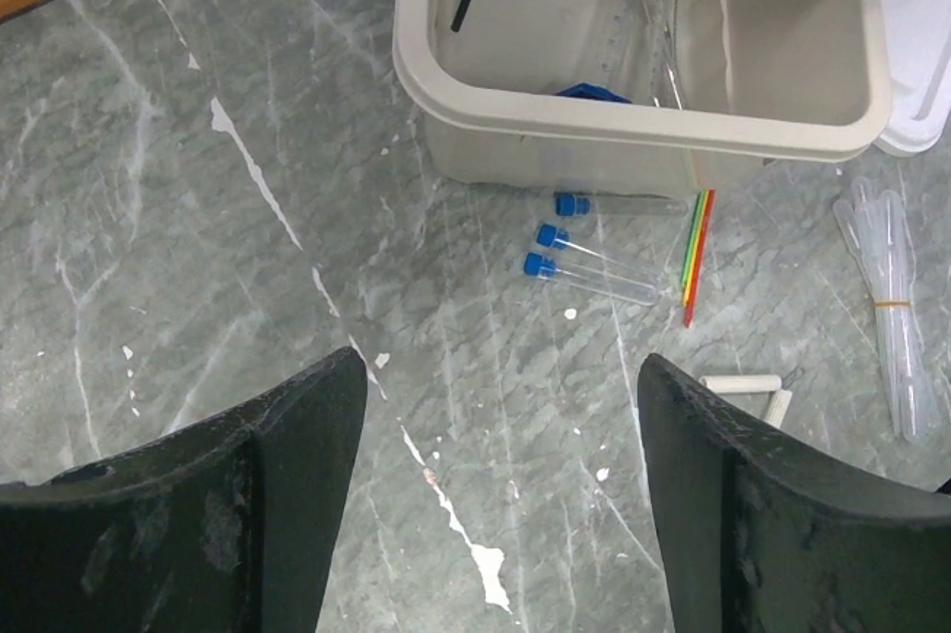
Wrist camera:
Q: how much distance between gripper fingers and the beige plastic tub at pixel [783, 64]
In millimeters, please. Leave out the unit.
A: 272
